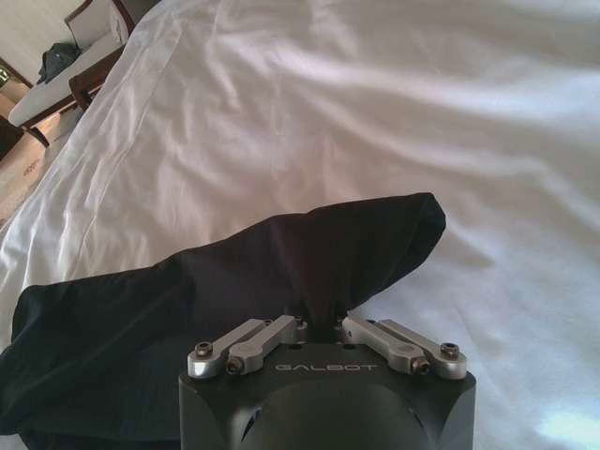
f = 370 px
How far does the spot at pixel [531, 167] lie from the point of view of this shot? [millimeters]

274 millimeters

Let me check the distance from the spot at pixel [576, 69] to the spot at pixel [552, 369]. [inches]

9 inches

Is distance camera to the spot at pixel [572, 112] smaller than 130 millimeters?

Nope

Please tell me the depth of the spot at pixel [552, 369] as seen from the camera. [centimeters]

20 centimeters

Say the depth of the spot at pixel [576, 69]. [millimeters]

291 millimeters

